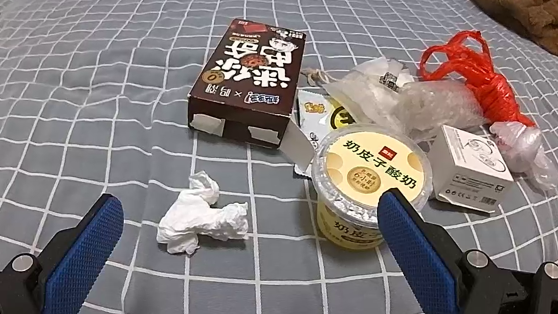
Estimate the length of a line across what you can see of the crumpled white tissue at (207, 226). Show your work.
True span ≈ 4.7 cm
Edges: (173, 203), (228, 240)
Span in pixels = √((228 − 173)² + (240 − 203)²) = 66 px
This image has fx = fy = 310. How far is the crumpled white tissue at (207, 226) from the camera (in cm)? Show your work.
Depth = focal length × true span / span in pixels = 310 × 4.7 / 66 = 22.1 cm
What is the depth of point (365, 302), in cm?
18.8
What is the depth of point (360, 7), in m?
0.565
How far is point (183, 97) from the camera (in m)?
0.338
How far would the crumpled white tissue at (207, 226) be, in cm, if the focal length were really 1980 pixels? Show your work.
Depth = focal length × true span / span in pixels = 1980 × 4.7 / 66 = 141.0 cm
